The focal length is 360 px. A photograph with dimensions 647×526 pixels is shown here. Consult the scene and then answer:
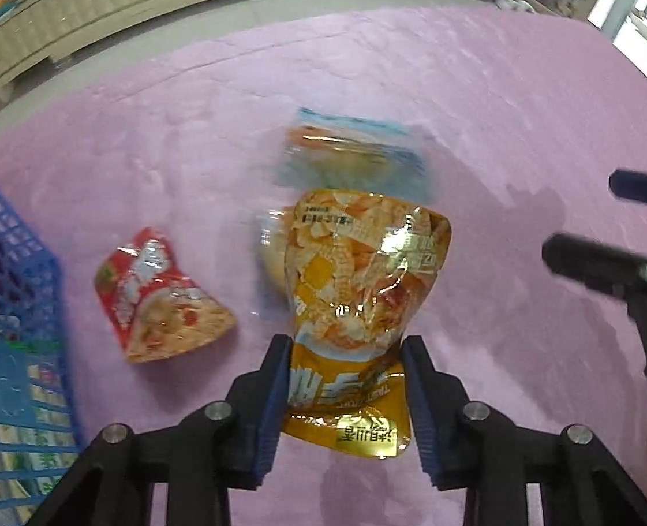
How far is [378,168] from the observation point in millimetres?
211

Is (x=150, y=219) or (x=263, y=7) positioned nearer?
(x=150, y=219)

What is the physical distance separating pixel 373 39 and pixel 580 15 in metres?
1.798

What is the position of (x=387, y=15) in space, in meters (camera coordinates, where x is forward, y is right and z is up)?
(0.307, 0.065, 0.262)

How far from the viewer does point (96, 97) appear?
0.259 m

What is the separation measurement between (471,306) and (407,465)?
3.71 inches

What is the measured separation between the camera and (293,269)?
114 millimetres

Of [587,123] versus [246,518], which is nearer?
[246,518]

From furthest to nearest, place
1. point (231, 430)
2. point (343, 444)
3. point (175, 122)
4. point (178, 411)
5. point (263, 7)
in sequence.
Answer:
point (263, 7), point (175, 122), point (178, 411), point (343, 444), point (231, 430)

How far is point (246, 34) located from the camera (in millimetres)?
290

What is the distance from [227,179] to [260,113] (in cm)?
6.0

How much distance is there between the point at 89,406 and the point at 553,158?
370 mm

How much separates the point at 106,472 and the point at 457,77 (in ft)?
1.078

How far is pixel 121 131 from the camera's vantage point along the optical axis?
0.769ft

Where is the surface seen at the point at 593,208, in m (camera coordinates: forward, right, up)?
(0.218, 0.212, 0.041)

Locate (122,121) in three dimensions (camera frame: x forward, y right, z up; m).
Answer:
(0.239, -0.165, 0.113)

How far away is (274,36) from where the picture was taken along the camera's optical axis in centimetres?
28.6

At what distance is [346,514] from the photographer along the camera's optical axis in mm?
143

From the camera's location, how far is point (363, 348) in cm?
10.5

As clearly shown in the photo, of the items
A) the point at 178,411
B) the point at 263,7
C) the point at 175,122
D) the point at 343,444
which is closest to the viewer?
the point at 343,444

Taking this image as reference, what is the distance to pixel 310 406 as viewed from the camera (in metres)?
0.108

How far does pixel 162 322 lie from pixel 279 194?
0.330 feet

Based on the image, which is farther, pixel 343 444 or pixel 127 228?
pixel 127 228
